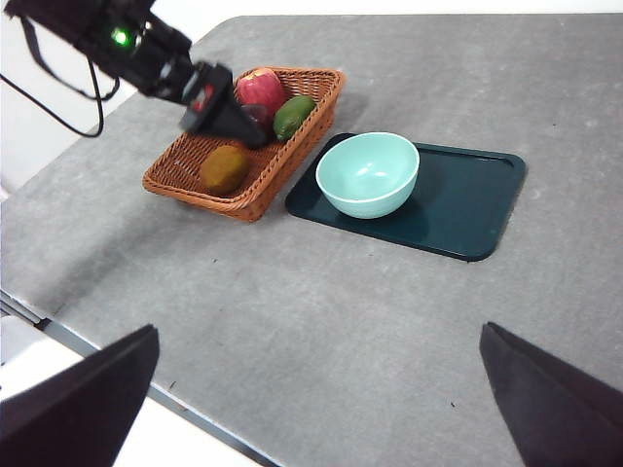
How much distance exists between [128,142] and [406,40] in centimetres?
52.7

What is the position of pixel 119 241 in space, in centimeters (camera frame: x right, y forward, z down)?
(-28.0, 61.7, 1.3)

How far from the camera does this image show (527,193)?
0.50 m

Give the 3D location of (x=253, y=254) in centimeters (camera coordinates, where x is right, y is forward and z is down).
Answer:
(-8.1, 53.8, 2.7)

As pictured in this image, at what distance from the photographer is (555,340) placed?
15.10 inches

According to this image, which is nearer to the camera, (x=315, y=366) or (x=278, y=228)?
(x=315, y=366)

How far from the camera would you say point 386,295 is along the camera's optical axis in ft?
1.49

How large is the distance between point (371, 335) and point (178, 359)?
206 mm

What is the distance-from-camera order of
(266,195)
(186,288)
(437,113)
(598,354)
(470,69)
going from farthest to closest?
(470,69) > (437,113) > (266,195) > (186,288) > (598,354)

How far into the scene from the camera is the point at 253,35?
96.0 centimetres

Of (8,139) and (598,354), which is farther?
(8,139)

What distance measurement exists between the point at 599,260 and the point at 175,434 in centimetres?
43.5

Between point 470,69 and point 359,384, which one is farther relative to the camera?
point 470,69

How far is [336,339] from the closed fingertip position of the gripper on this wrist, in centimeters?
32.2

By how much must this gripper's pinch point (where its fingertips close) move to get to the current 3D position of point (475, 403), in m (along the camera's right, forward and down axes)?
(0.129, 0.243, 0.113)

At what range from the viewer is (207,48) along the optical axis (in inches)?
38.54

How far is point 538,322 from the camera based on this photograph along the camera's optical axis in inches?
15.63

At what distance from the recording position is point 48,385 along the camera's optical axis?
0.09 m

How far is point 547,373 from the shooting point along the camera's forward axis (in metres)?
0.09

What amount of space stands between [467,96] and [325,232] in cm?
30.0

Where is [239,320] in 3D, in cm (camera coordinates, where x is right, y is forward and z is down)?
(-8.6, 47.9, 9.6)

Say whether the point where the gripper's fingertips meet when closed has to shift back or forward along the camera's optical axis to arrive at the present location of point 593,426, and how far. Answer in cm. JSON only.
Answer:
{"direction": "back", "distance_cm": 4.5}

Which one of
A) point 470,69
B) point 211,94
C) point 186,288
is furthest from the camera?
point 470,69

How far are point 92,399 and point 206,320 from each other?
1.342ft

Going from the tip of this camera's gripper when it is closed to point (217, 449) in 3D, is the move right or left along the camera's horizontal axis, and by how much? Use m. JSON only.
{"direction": "left", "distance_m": 0.093}

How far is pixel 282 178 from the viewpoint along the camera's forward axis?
0.59 metres

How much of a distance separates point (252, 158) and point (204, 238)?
0.486 feet
